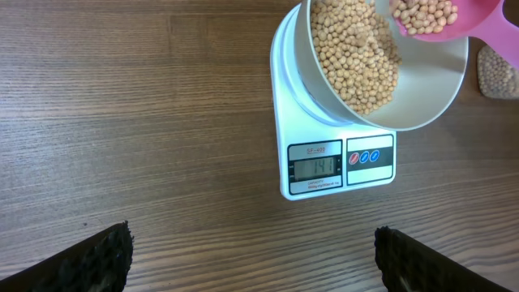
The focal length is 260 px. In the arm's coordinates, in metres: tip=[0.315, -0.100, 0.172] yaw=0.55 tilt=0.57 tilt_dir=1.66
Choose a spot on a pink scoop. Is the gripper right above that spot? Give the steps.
Pink scoop: pixel (482, 23)
Going straight down, the gripper lands at: (210, 186)
Offset right in the image ≈ 0.172 m
Offset up in the image ≈ 0.127 m
Image right, in the arm's axes = (cos(yaw), sin(yaw)) = (cos(0.55), sin(0.55)) = (0.853, 0.523)
Image up, in the arm's axes = (-sin(yaw), cos(yaw)) = (-0.523, 0.853)
Move = offset right × image right + offset up × image up = 0.172 × (0.853, 0.523) + 0.127 × (-0.523, 0.853) = (0.080, 0.198) m
Target = tip + move = (0.315, -0.100) + (0.080, 0.198) = (0.395, 0.098) m
Length of the move = √(0.080² + 0.198²) = 0.214 m
Lined up (within 0.02 m)? 0.214 ≥ 0.02, so no
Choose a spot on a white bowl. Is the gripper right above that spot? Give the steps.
White bowl: pixel (431, 70)
Going straight down, the gripper lands at: (210, 186)
Offset right in the image ≈ 0.211 m
Offset up in the image ≈ 0.120 m
Image right, in the arm's axes = (cos(yaw), sin(yaw)) = (cos(0.55), sin(0.55)) = (0.853, 0.523)
Image up, in the arm's axes = (-sin(yaw), cos(yaw)) = (-0.523, 0.853)
Move = offset right × image right + offset up × image up = 0.211 × (0.853, 0.523) + 0.120 × (-0.523, 0.853) = (0.117, 0.213) m
Target = tip + move = (0.315, -0.100) + (0.117, 0.213) = (0.432, 0.113) m
Length of the move = √(0.117² + 0.213²) = 0.243 m
Lined up (within 0.02 m)? 0.243 ≥ 0.02, so no
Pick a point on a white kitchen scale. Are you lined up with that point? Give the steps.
White kitchen scale: pixel (336, 152)
Going straight down, the gripper lands at: (210, 186)
Offset right in the image ≈ 0.136 m
Offset up in the image ≈ 0.038 m
Image right, in the arm's axes = (cos(yaw), sin(yaw)) = (cos(0.55), sin(0.55)) = (0.853, 0.523)
Image up, in the arm's axes = (-sin(yaw), cos(yaw)) = (-0.523, 0.853)
Move = offset right × image right + offset up × image up = 0.136 × (0.853, 0.523) + 0.038 × (-0.523, 0.853) = (0.096, 0.104) m
Target = tip + move = (0.315, -0.100) + (0.096, 0.104) = (0.411, 0.004) m
Length of the move = √(0.096² + 0.104²) = 0.142 m
Lined up (within 0.02 m)? 0.142 ≥ 0.02, so no
